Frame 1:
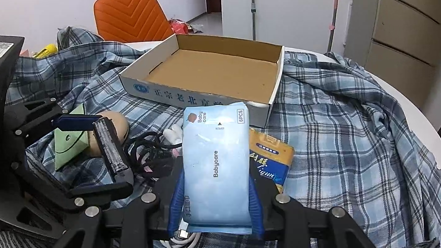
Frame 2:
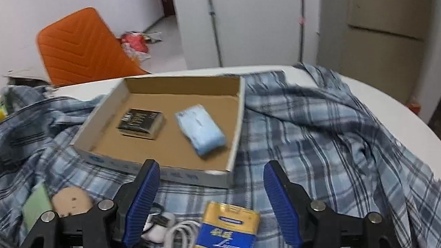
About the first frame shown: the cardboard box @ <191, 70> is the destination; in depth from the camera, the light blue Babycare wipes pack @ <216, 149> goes farther
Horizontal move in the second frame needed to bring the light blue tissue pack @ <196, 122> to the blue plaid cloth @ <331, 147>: right.
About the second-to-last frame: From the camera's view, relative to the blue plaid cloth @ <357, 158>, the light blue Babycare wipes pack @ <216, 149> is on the left.
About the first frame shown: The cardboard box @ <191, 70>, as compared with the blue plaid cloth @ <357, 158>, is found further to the left in the image.
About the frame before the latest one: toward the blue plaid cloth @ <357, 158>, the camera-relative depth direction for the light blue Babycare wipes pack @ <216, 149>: farther
